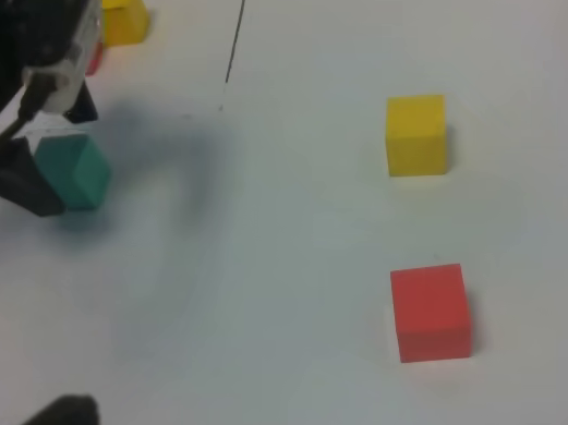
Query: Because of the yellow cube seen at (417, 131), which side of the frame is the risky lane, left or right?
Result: right
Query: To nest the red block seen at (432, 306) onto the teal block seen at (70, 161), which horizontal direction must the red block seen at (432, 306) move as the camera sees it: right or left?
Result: left
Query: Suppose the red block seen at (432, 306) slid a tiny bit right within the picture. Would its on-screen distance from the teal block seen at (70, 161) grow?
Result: yes
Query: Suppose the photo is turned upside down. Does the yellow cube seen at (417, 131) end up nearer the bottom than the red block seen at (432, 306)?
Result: yes
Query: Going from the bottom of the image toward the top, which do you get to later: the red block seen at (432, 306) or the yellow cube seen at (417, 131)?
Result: the yellow cube
